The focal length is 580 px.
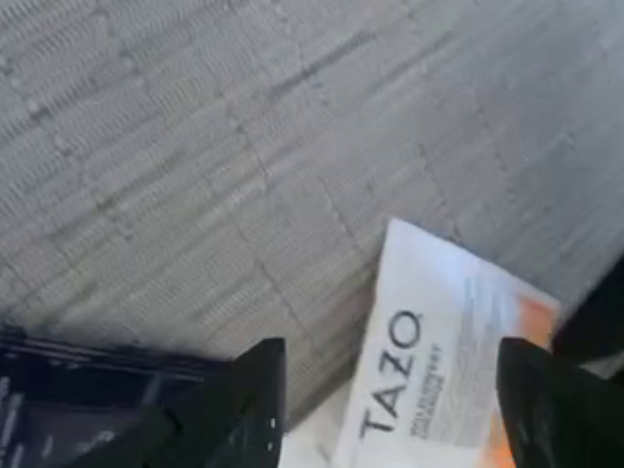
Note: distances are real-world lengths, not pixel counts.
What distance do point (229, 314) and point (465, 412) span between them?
80 millimetres

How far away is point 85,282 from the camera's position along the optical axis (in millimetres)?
115

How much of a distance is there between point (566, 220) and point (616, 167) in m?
0.030

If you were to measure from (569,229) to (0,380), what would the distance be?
6.77 inches

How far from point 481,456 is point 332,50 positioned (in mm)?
124

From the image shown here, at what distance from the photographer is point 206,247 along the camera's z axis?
0.127 metres

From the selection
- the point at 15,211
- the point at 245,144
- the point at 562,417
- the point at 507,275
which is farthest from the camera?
the point at 507,275

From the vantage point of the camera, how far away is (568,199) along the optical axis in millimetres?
189

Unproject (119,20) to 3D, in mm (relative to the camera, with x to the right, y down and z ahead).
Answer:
(-36, -40, 111)

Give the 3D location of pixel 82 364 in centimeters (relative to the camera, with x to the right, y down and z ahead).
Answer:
(-4.7, 2.7, 11.7)

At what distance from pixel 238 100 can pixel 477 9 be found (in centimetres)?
7.4

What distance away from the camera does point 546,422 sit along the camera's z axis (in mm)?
82

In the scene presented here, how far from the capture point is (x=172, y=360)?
0.417 feet

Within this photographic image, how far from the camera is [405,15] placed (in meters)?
0.144

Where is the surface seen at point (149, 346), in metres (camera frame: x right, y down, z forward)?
(-0.035, 0.025, 0.124)

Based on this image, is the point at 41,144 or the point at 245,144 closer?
the point at 41,144

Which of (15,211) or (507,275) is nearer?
(15,211)

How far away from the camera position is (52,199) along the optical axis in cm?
11.0

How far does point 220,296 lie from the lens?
13.1 centimetres

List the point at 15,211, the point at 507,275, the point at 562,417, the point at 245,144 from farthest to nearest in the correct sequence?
1. the point at 507,275
2. the point at 245,144
3. the point at 15,211
4. the point at 562,417

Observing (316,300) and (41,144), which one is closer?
(41,144)

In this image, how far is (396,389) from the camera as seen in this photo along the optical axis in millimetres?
153

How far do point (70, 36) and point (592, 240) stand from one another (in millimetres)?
176
